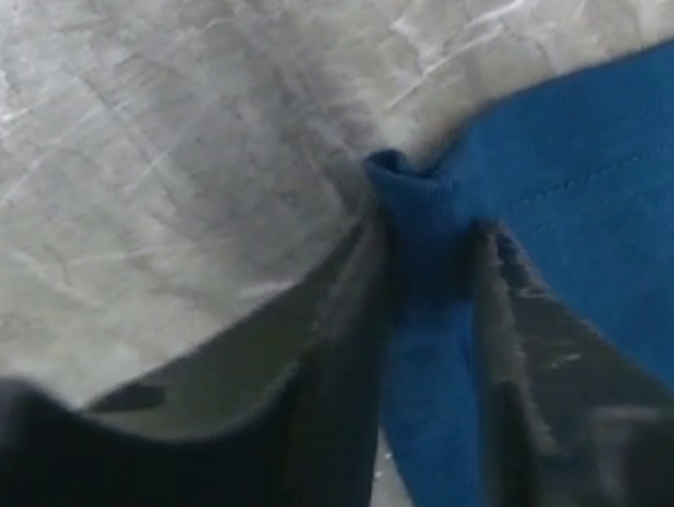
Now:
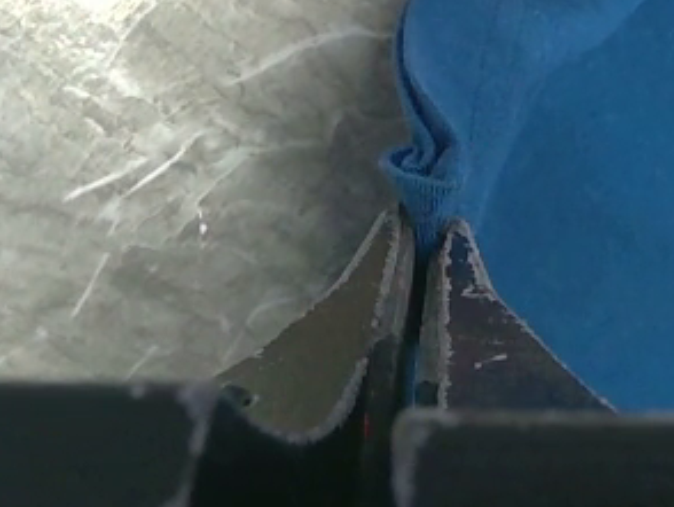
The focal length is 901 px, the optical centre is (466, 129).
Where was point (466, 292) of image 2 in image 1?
on the gripper
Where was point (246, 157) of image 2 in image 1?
hidden
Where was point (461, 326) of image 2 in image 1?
on the gripper
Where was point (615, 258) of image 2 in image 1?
out of view
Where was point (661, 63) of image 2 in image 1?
out of view
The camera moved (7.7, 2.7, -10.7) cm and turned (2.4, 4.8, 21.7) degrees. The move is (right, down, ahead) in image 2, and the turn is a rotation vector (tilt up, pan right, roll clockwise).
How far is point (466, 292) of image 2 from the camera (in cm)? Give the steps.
In image 1: it moves with the camera, so can't triangulate
Estimated depth ≈ 10.6 cm
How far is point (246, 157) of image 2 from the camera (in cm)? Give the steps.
In image 1: hidden, so can't triangulate
Estimated depth ≈ 27.3 cm
